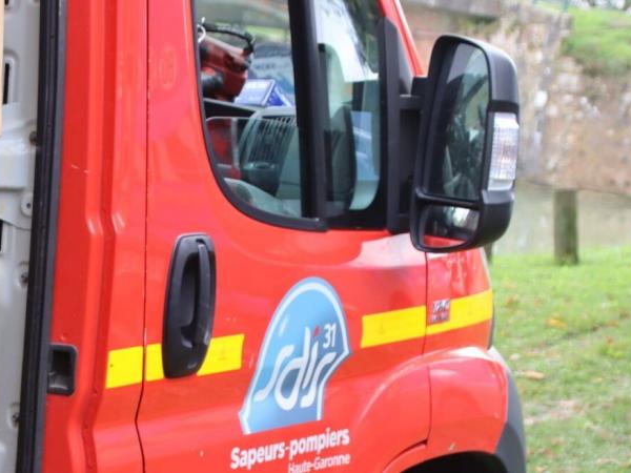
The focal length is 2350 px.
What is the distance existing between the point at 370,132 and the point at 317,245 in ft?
1.67

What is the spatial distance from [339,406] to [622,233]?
3414cm

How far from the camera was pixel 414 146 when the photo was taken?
5.50 meters

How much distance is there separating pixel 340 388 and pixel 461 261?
0.91 m

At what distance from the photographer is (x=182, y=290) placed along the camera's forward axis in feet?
14.3

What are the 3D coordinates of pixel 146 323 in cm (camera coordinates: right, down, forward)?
(-30, 16, 421)

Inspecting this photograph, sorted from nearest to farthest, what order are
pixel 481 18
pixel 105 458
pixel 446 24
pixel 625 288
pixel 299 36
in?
pixel 105 458 → pixel 299 36 → pixel 625 288 → pixel 446 24 → pixel 481 18

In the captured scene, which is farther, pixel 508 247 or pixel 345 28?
pixel 508 247

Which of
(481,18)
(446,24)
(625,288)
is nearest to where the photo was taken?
(625,288)

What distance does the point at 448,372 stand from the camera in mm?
5907

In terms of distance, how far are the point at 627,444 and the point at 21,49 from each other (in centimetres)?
865

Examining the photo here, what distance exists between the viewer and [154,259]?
4.23 metres

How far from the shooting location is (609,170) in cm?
4755

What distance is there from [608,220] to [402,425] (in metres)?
35.8

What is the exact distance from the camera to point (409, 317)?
5.61 metres

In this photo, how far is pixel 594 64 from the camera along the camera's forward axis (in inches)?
1844

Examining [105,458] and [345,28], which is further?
[345,28]

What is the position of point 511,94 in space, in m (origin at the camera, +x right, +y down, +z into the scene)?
(0.43, -0.31, 5.16)

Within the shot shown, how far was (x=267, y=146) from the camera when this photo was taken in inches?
205

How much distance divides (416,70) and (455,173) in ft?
1.72

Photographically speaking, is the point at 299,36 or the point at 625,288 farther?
the point at 625,288

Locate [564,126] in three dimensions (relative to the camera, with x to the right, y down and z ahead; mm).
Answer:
(4988, -2204, 47182)

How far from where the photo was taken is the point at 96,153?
13.5 feet
